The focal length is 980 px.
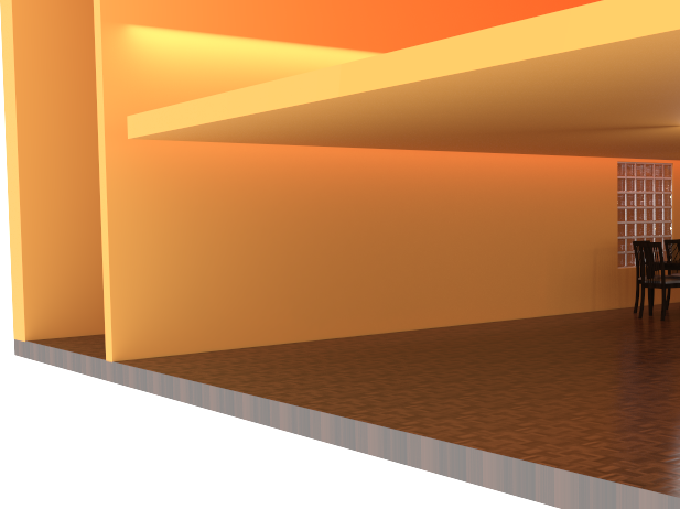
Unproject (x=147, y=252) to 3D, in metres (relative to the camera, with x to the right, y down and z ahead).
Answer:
(-1.55, -0.01, 7.86)

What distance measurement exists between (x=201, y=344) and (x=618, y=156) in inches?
203

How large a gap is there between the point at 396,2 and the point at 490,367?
4.04 meters

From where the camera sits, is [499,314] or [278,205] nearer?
[278,205]

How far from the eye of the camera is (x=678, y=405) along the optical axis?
5397 millimetres

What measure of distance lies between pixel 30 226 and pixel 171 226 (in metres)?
2.07

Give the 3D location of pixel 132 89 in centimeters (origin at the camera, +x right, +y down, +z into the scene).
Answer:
(-164, -130, 777)

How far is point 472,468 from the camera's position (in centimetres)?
448

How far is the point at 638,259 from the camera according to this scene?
35.5 feet

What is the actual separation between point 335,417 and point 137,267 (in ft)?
10.0

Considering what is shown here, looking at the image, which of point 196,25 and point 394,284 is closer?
point 196,25

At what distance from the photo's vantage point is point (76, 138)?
377 inches

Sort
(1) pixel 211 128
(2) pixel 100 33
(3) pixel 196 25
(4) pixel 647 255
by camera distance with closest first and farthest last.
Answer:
(1) pixel 211 128, (2) pixel 100 33, (3) pixel 196 25, (4) pixel 647 255

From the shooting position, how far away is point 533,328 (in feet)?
31.1

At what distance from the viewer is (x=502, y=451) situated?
4403 mm

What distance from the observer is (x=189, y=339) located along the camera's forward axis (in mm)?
8091

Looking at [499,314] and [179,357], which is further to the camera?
[499,314]

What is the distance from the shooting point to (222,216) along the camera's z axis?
827cm

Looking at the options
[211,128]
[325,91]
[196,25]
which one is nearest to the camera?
[325,91]

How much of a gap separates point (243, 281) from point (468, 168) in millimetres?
2898

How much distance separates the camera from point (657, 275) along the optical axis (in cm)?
1008

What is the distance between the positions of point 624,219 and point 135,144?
6244 mm

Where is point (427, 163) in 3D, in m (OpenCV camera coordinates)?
(0.85, -0.89, 9.65)
